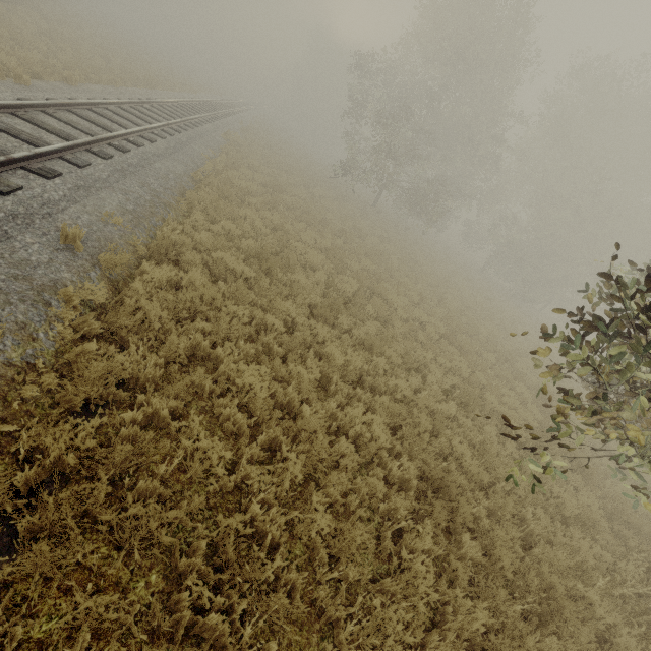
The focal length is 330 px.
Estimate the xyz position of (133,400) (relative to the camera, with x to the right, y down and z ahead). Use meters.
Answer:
(-2.59, 1.01, 4.39)

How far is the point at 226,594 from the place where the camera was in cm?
316

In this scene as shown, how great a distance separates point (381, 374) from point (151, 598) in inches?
231

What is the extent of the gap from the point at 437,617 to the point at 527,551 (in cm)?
295

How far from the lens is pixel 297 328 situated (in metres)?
7.54

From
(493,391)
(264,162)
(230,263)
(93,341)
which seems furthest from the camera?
(264,162)

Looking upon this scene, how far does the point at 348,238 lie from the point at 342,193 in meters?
12.3

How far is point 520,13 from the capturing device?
810 inches

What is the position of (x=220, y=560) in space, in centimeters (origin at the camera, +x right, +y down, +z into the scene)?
(-108, 242, 335)

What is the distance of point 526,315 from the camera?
27.0m

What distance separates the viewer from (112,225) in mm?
6426

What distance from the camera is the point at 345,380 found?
7105 millimetres

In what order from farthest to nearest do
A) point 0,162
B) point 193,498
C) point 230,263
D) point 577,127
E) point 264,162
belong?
point 577,127 → point 264,162 → point 230,263 → point 0,162 → point 193,498

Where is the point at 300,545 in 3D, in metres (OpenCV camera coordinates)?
(-0.31, 2.73, 4.04)

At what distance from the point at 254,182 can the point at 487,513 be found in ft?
49.2

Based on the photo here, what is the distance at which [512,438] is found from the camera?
4.96 meters

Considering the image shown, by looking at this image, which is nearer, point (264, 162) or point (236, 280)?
point (236, 280)

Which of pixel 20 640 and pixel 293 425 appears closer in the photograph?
pixel 20 640

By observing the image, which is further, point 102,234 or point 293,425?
point 102,234

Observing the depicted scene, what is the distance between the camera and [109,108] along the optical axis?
1151 centimetres

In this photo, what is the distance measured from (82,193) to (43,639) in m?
7.10

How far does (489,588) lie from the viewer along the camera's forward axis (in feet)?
15.3
